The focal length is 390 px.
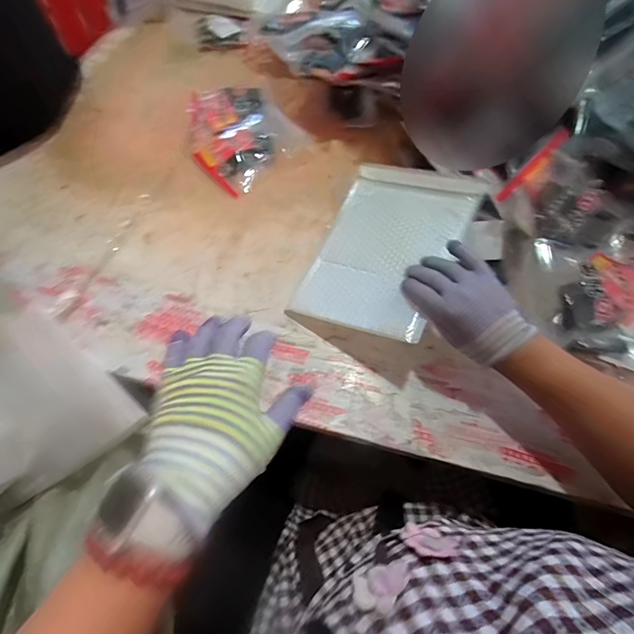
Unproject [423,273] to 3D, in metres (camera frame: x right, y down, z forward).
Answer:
(0.127, -0.052, 0.462)

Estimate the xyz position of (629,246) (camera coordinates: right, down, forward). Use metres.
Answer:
(0.431, -0.097, 0.533)

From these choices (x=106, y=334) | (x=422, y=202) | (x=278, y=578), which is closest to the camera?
(x=278, y=578)

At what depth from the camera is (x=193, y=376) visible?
0.290m

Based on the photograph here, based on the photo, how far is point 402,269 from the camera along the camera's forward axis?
510 mm

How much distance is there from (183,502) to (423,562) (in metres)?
0.171

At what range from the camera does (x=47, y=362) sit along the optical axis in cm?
46.5

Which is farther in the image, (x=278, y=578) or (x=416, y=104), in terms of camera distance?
(x=416, y=104)

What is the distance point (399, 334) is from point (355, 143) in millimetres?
428

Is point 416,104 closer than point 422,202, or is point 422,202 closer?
point 422,202

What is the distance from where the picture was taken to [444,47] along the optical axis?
2.051ft

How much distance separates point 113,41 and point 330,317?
893mm

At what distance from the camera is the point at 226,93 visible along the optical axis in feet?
2.411

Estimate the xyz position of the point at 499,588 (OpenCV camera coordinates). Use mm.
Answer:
(116, 173, 246)

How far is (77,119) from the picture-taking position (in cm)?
76.5

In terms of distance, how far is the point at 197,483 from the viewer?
0.786ft

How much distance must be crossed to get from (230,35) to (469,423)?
89.4 cm

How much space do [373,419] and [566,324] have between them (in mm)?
270

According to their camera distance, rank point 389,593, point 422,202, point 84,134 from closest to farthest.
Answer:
point 389,593 < point 422,202 < point 84,134

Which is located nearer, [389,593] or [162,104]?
[389,593]

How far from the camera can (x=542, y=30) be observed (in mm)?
432

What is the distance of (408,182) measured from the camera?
59.5 cm

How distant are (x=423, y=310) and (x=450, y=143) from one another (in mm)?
447
